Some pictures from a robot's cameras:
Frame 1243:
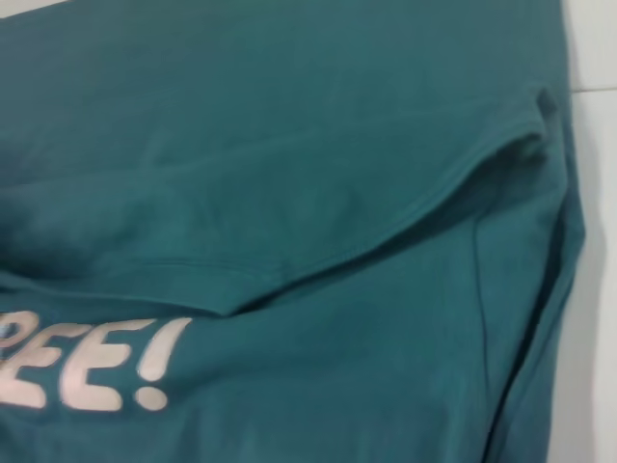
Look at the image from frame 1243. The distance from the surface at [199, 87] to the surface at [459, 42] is 17 centimetres.
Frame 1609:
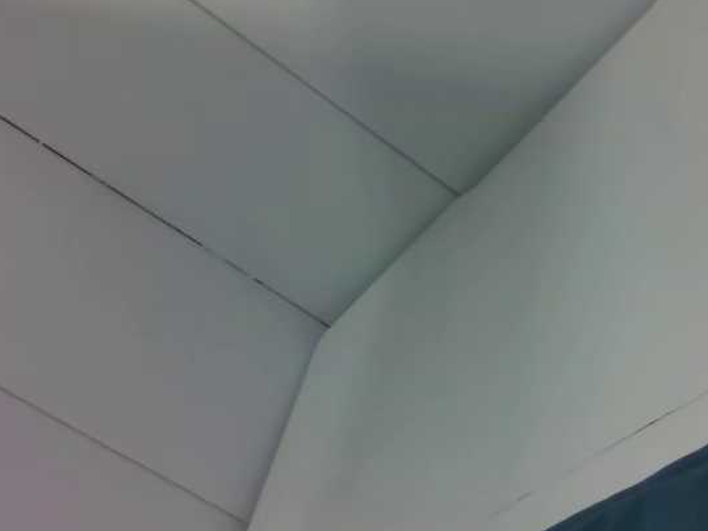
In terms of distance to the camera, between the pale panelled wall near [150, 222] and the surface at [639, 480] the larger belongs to the pale panelled wall near [150, 222].
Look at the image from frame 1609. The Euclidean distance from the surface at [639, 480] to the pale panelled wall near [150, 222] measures 93 centimetres.
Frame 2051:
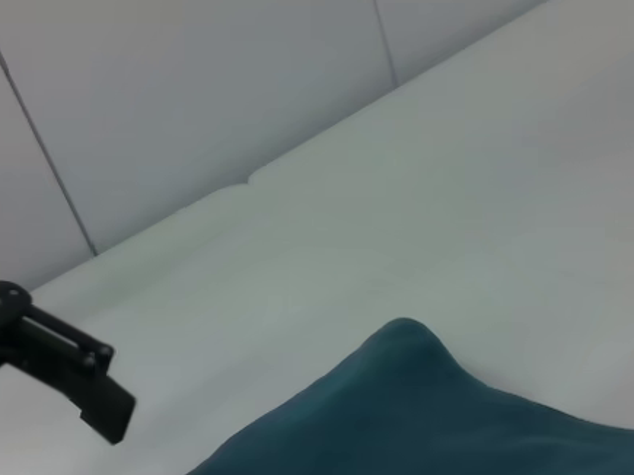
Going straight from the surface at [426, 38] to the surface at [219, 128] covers 27 centimetres.
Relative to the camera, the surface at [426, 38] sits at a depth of 99 centimetres.
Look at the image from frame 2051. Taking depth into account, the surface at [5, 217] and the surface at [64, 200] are 6 centimetres apart.
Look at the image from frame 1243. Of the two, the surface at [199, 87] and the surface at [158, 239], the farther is the surface at [199, 87].
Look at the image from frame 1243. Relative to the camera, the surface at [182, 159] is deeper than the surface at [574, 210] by 10 centimetres.
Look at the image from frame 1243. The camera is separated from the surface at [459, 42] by 33 centimetres.
